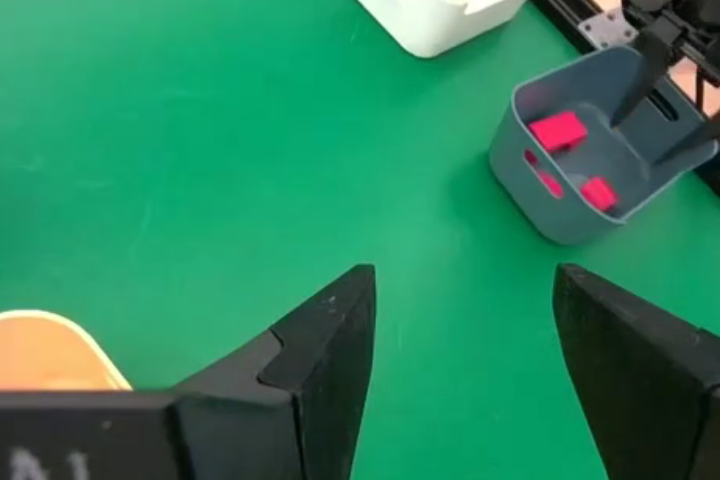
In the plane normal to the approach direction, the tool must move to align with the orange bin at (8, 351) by 20.9 centimetres to the left and 9.3 centimetres down.
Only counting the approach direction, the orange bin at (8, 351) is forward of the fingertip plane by 10.7 centimetres.
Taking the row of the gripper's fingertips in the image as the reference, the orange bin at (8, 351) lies below it.
